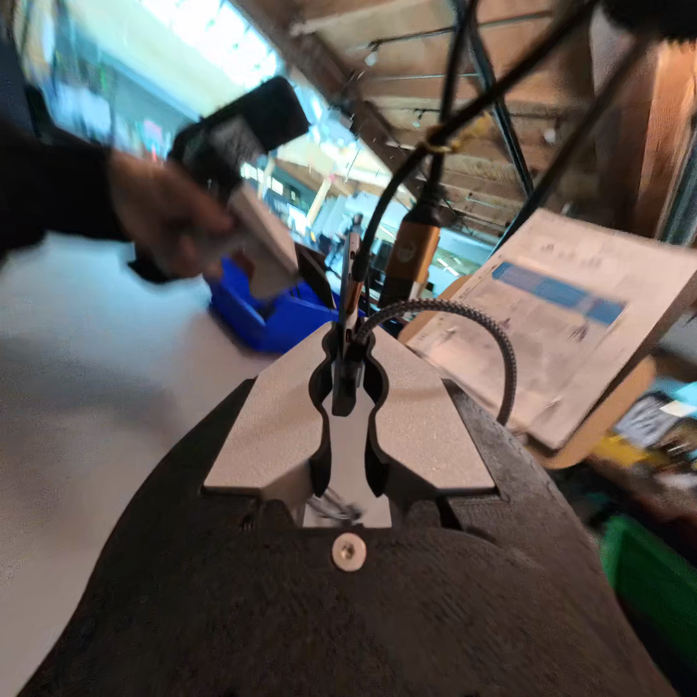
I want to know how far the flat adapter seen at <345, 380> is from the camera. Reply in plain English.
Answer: In camera coordinates, the flat adapter seen at <345, 380> has a depth of 12.4 cm.
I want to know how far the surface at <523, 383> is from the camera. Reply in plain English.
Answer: In camera coordinates, the surface at <523, 383> has a depth of 46.4 cm.
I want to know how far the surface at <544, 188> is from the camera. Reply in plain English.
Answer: In camera coordinates, the surface at <544, 188> has a depth of 85.0 cm.
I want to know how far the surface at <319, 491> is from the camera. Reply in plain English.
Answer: In camera coordinates, the surface at <319, 491> has a depth of 7.8 cm.
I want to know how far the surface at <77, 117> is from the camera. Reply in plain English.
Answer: In camera coordinates, the surface at <77, 117> has a depth of 377.5 cm.
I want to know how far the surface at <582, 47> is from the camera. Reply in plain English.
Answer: In camera coordinates, the surface at <582, 47> has a depth of 260.3 cm.
